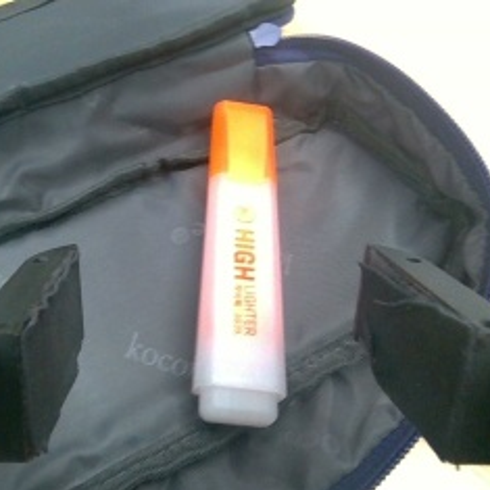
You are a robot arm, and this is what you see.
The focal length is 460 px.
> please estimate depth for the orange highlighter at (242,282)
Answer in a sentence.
From the lens, the orange highlighter at (242,282) is about 13.7 centimetres away.
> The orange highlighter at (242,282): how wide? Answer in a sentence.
The orange highlighter at (242,282) measures 2.4 centimetres across.
